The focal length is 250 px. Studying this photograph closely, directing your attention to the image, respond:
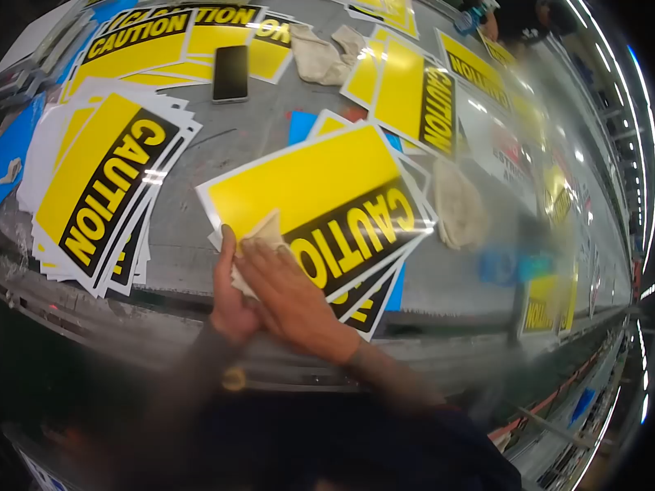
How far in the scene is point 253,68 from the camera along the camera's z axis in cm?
40.4

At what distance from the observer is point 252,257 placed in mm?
329

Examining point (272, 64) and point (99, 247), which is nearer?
point (99, 247)

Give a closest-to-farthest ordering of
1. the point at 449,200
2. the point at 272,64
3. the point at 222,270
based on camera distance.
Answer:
the point at 222,270 < the point at 272,64 < the point at 449,200

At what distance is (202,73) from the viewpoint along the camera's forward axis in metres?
0.365

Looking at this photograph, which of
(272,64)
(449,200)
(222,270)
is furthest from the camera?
(449,200)

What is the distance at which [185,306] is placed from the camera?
1.622 ft

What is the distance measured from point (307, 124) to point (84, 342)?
23.98 inches

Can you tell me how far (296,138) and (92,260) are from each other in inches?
17.17

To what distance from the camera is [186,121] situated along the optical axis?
14.22 inches

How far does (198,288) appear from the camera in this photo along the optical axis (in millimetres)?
370

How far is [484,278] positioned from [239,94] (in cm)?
67.2

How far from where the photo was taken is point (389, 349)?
44.3 cm

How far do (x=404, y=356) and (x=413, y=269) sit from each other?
0.573ft

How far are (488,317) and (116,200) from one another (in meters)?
0.850

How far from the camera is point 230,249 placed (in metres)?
0.307

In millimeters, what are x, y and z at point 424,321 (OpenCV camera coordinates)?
(205, 154, 478)

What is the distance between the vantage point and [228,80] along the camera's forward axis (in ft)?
1.237

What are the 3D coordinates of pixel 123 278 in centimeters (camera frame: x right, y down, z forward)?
(-34.3, 5.6, 32.0)

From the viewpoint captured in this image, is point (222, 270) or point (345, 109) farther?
point (345, 109)

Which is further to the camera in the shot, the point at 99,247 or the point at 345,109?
the point at 345,109

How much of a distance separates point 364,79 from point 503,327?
0.716 metres

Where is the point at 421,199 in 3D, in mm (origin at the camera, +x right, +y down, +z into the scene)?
(184, -88, 460)
